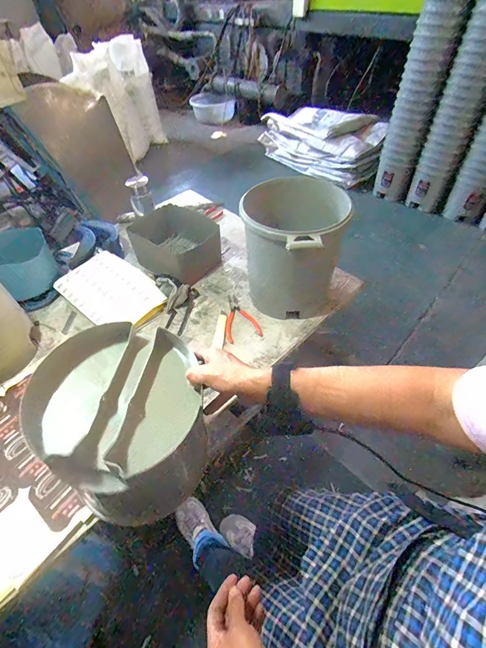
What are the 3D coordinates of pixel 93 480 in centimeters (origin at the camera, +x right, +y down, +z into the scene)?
(-17.3, 18.0, 37.1)

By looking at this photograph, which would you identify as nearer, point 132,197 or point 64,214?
point 132,197

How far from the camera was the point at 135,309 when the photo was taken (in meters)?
0.866

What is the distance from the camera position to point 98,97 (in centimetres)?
159.1

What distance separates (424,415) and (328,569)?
0.331m

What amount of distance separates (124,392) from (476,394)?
393 mm

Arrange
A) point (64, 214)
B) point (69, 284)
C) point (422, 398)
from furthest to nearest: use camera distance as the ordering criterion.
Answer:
point (64, 214) > point (69, 284) > point (422, 398)

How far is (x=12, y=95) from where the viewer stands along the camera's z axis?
118.6cm

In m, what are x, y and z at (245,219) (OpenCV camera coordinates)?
(0.004, -0.213, 0.648)

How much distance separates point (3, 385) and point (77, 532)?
385mm

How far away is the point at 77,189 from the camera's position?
1.723 meters

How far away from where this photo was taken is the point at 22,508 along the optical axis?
0.551 metres

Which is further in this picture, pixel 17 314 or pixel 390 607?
pixel 17 314

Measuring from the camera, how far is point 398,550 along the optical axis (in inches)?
17.01

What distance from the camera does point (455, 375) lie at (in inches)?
12.11

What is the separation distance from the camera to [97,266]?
92.4 cm

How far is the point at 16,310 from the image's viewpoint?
2.523 ft

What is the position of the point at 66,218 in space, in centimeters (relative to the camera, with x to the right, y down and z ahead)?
(-106.1, -63.9, 190.2)

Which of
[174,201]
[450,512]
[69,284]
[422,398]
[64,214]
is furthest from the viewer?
[64,214]

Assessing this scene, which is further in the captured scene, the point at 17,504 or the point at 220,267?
the point at 220,267

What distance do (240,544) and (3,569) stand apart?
0.637 meters

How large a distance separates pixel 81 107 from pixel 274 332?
163.7 centimetres

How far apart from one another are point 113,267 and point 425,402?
874 millimetres
